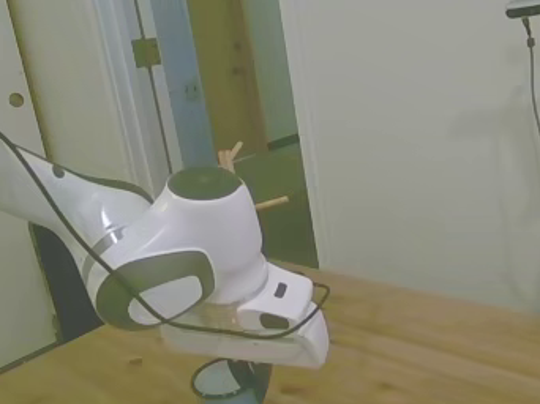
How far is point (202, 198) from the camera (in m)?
0.578
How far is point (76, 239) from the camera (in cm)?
62.6
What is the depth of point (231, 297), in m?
0.641
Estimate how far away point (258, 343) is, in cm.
71.0
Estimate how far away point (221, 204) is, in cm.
58.6
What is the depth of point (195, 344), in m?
0.737
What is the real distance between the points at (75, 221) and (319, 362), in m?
0.306
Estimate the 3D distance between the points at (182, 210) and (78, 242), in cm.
12.8
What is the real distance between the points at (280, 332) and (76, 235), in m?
0.234
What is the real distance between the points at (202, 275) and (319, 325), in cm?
16.7
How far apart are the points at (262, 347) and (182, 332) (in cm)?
9.9
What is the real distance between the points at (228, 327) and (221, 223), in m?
0.138
